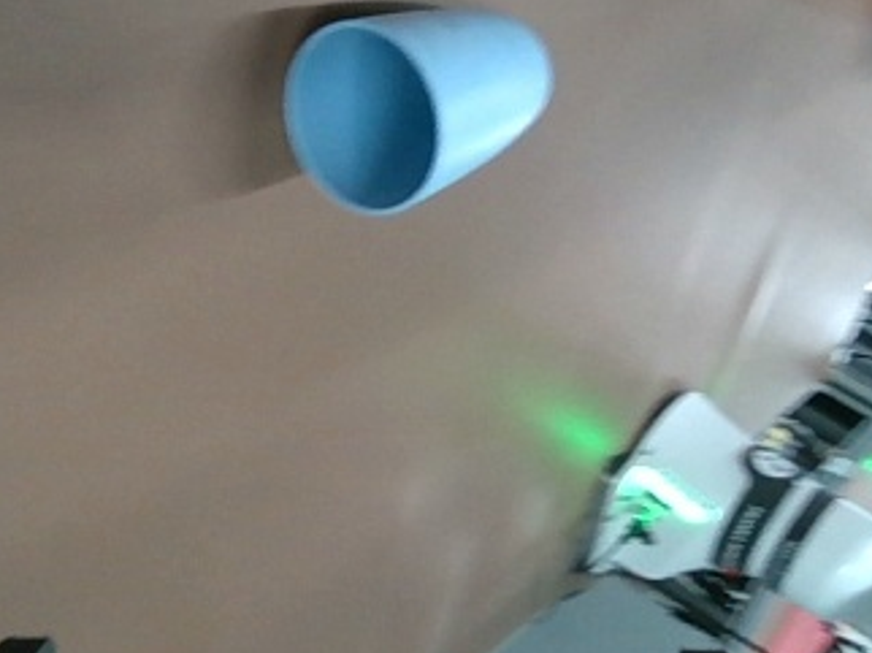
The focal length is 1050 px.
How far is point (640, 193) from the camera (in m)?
0.747
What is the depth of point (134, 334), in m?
0.425
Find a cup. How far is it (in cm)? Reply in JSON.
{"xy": [410, 112], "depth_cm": 45.0}
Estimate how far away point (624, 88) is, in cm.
65.0
